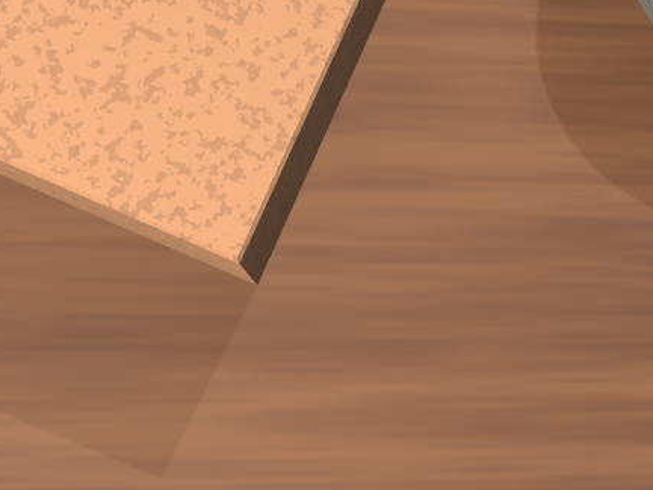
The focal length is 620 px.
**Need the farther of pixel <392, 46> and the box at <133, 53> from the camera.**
Pixel <392, 46>.

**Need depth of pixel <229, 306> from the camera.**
It's roughly 173 mm from the lens.

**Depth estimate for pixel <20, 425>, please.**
About 166 mm from the camera.

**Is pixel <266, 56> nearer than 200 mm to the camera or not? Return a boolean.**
True

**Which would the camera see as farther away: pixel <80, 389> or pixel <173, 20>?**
That would be pixel <80, 389>.

